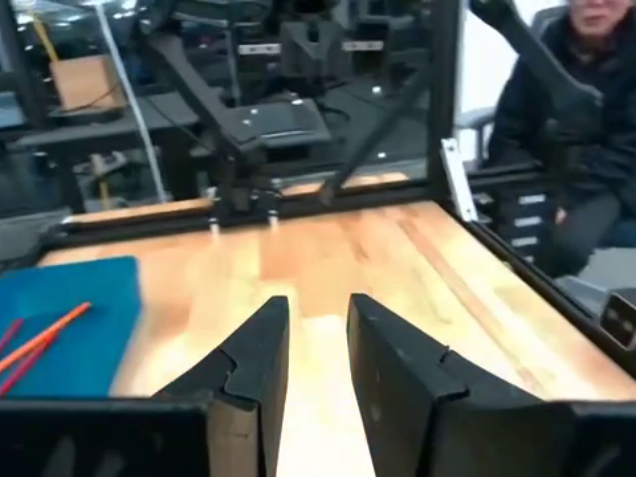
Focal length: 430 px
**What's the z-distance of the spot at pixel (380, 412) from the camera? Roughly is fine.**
8 centimetres

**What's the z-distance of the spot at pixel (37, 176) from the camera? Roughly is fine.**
326 centimetres

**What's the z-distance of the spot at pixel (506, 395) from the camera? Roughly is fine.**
6 centimetres

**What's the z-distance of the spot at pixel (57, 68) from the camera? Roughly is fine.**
115 centimetres

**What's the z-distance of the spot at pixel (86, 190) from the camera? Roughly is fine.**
252 centimetres

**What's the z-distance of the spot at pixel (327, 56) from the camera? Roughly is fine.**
48 centimetres

